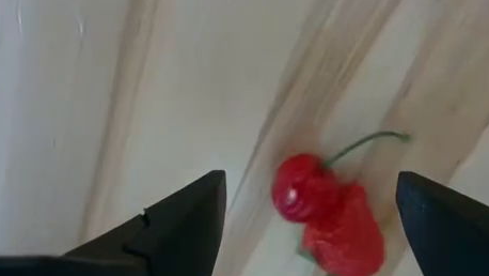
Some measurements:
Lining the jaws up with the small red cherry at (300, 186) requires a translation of 0.3 cm left and 1.0 cm down.
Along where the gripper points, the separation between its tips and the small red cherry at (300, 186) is 1.7 cm.
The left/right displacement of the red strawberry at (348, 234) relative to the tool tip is 1.5 cm right.
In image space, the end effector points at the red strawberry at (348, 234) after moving down.
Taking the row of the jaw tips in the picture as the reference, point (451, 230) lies below it.
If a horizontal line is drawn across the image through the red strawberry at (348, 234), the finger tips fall above it.
